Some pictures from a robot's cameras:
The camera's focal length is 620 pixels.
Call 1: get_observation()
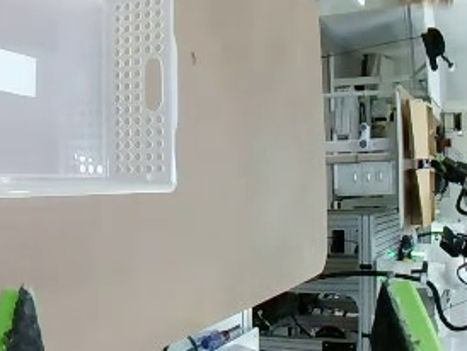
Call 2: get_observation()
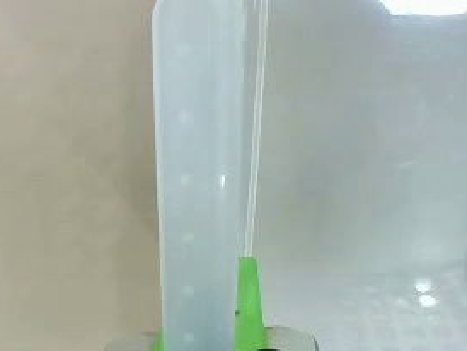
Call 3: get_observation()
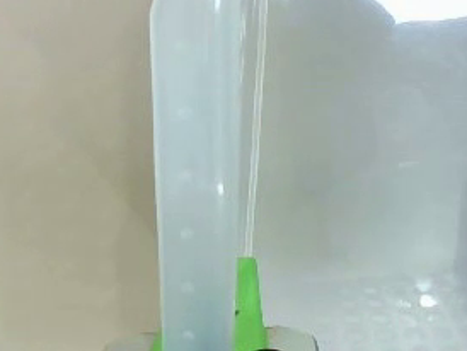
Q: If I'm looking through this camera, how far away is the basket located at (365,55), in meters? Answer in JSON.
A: {"value_m": 0.18}
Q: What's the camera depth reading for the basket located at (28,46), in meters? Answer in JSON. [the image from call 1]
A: {"value_m": 0.51}
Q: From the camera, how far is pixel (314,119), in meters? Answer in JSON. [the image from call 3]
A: {"value_m": 0.19}
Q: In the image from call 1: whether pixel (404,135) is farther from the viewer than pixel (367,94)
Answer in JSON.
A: {"value": false}
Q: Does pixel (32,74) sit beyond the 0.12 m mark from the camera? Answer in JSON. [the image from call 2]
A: {"value": true}
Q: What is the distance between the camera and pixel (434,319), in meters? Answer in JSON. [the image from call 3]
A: {"value_m": 0.22}
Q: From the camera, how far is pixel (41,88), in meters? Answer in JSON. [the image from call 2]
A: {"value_m": 0.19}
